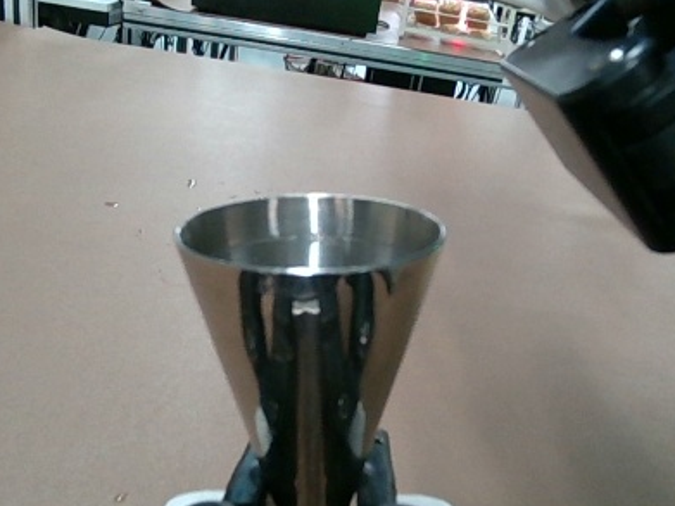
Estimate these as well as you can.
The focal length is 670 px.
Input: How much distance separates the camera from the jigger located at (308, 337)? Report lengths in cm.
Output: 10.0 centimetres.
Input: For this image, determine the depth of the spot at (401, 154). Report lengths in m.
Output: 0.788 metres.
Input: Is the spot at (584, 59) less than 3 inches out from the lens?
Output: Nope.
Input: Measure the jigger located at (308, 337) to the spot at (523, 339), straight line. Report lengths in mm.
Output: 362 millimetres.
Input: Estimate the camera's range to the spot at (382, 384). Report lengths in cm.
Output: 11.2 centimetres.
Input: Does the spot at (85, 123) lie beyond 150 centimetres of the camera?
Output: Nope.
